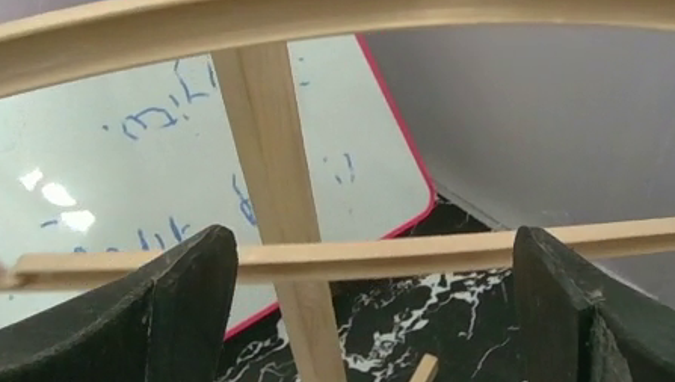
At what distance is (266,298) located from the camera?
1.993 ft

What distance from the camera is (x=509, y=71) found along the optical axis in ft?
1.968

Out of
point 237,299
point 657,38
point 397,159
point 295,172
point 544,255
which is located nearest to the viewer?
point 544,255

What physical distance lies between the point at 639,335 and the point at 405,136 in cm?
57.6

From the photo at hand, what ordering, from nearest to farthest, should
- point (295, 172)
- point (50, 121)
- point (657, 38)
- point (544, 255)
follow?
point (544, 255)
point (295, 172)
point (657, 38)
point (50, 121)

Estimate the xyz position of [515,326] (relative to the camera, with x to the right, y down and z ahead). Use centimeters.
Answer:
(16.7, 12.7, 60.4)

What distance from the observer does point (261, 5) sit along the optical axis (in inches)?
5.05

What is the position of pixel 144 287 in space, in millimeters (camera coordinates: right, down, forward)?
(-29, 15, 105)

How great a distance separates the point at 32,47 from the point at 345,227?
1.662 ft

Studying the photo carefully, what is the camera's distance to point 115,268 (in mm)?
212

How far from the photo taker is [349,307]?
64.0 cm

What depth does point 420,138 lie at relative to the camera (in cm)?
75.6

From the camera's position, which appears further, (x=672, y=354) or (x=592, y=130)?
(x=592, y=130)

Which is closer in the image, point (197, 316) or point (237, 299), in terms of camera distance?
point (197, 316)

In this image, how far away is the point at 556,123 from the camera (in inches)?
23.24

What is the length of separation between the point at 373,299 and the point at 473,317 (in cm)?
9.8

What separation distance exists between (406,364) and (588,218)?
0.225 m

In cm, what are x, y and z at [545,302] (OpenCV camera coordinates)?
(3.6, 1.9, 11.0)

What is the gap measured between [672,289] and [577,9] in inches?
21.06

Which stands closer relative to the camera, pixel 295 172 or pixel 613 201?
pixel 295 172

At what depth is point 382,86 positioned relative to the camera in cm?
63.9

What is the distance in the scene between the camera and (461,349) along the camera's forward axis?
1.948 ft

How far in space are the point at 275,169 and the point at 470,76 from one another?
449 millimetres
